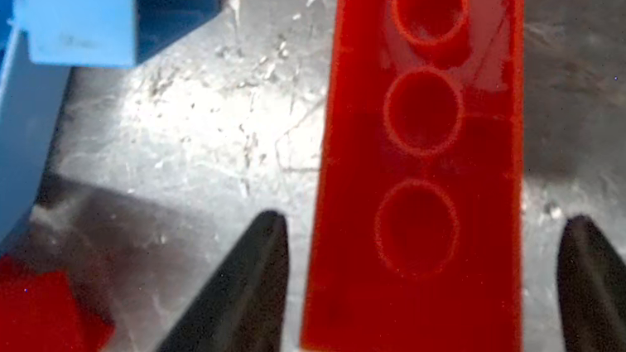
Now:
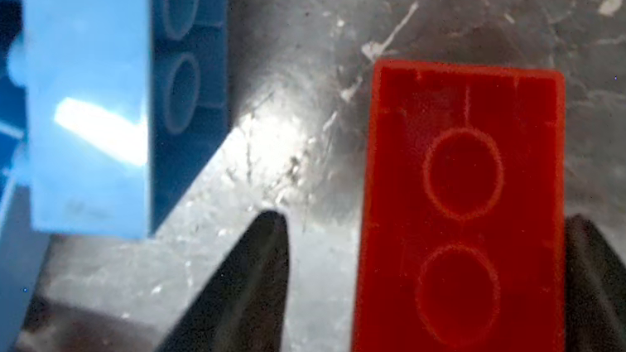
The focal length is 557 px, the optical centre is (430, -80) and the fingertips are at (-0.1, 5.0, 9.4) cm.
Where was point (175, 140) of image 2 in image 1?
out of view
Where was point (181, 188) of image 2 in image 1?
[168, 39]
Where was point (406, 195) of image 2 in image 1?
[375, 31]
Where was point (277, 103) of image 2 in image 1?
out of view
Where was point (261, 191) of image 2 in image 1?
[251, 67]
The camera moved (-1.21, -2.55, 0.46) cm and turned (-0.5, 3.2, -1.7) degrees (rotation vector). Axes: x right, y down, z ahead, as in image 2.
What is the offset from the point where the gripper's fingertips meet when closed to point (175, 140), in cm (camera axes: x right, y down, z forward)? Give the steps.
Same point in image 1: out of view, so can't triangulate
Estimated depth ≈ 10.3 cm
Right of the camera ≈ -4.7 cm
Down from the camera ≈ 3.8 cm
Offset = (right, down, depth) − fingertips = (-4.7, 3.8, 10.3) − (-0.1, 5.0, 9.4) = (-4.6, -1.2, 0.9) cm
Is that point where the fingertips would close? maybe
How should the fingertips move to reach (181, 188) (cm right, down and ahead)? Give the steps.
Same point in image 1: (168, 39)
Lens distortion: small
Without the rotation = (168, 39) rotated by (0.5, -3.2, 1.7) degrees = (126, 29)
Parallax in y = 29 − 188 = -159 px
Pixels from centre = 29 − (-80) = 109 px
Depth = (focal length × move down − pixels from centre × move ahead) ÷ parallax = (557 × (-2.55) − 109 × 0.46) ÷ (-159) = (-1420.35 − 50.14) ÷ (-159) = -1470.49 ÷ (-159) = 9.2 cm
Right of the camera ≈ -4.1 cm
Down from the camera ≈ 4.2 cm
Offset = (right, down, depth) − fingertips = (-4.1, 4.2, 9.2) − (-0.1, 5.0, 9.4) = (-4.0, -0.8, -0.2) cm
Is that point where the fingertips would close? maybe
